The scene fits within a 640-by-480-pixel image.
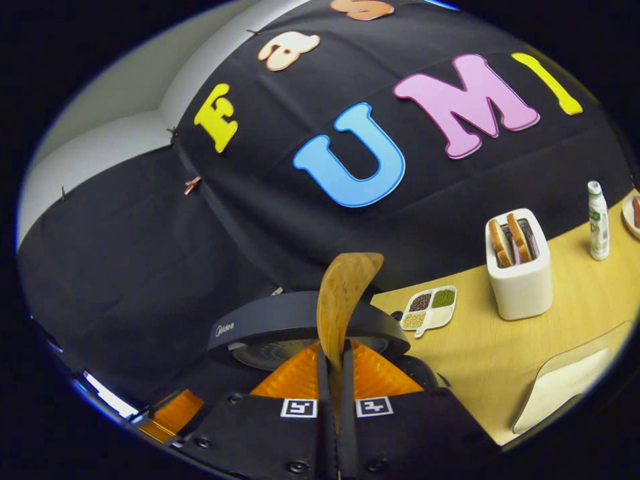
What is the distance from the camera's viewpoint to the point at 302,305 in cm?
15.2

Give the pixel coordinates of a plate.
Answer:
[637,217]

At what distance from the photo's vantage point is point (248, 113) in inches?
25.61

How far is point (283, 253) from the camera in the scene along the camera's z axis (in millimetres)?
840

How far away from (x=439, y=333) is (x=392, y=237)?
0.385m

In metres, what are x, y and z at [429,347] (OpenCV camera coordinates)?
(0.250, 0.283, 0.397)

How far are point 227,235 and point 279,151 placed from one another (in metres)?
0.476

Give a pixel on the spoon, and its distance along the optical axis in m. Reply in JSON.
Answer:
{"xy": [342, 300], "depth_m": 0.108}

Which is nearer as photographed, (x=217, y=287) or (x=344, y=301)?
(x=344, y=301)

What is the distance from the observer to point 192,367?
0.725 meters

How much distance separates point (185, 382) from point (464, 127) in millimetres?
1563

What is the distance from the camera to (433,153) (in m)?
0.495

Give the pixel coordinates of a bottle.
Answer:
(597, 220)

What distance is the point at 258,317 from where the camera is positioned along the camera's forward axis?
5.82 inches

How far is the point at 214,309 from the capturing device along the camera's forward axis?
0.883 meters

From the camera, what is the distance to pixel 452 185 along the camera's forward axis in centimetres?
51.3

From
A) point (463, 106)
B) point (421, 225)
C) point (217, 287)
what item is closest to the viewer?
point (463, 106)

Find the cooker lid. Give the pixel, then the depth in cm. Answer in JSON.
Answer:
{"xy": [279, 323], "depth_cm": 13.8}

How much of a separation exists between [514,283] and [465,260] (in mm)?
400

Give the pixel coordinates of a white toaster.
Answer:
(519, 280)

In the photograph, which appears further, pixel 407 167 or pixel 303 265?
pixel 303 265

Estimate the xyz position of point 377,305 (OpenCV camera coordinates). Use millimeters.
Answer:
(203, 262, 716)
